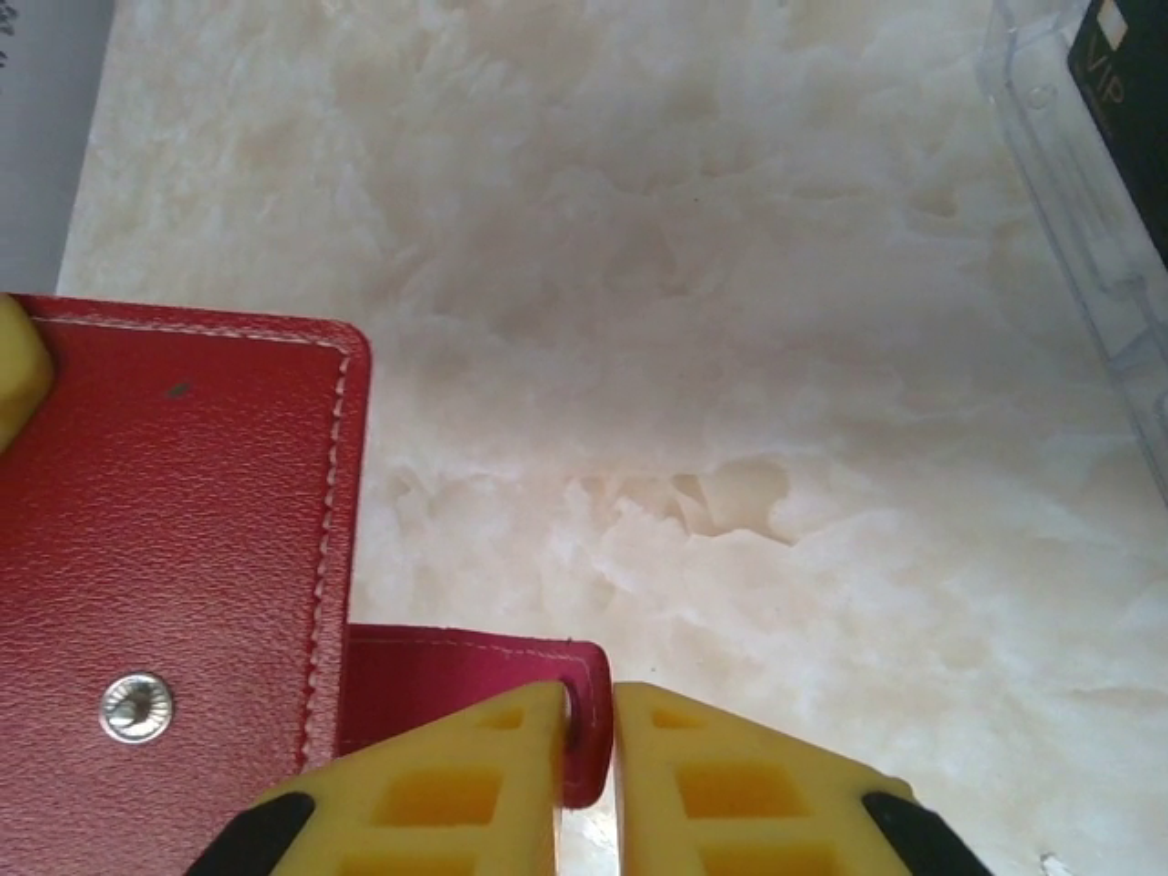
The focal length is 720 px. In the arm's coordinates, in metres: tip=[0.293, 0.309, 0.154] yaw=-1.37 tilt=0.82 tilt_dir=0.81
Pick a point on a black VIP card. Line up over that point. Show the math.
Black VIP card: at (1117, 59)
Going straight down, the gripper lands at: (589, 717)
Offset right in the picture ≈ 0.083 m
Offset up in the picture ≈ 0.143 m
Picture right, in the arm's axes = (cos(yaw), sin(yaw)) = (cos(-1.37), sin(-1.37)) = (0.199, -0.980)
Picture up, in the arm's axes = (-sin(yaw), cos(yaw)) = (0.980, 0.199)
Move = offset right × picture right + offset up × picture up = 0.083 × (0.199, -0.980) + 0.143 × (0.980, 0.199) = (0.157, -0.053) m
Target = tip + move = (0.293, 0.309) + (0.157, -0.053) = (0.450, 0.256) m
Distance to move = √(0.157² + (-0.053)²) = 0.166 m
Lined up already (within 0.02 m)? 0.166 ≥ 0.02, so no
